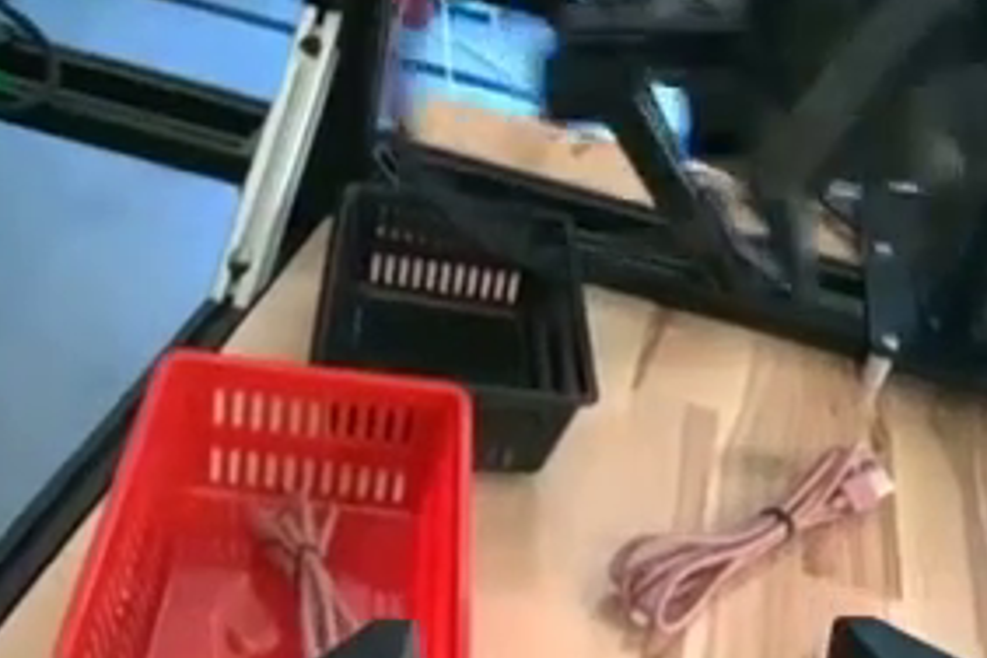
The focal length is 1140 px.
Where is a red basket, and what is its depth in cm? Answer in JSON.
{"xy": [257, 432], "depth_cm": 43.2}
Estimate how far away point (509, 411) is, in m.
0.457
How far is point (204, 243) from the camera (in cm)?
214.8
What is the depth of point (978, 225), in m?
0.588
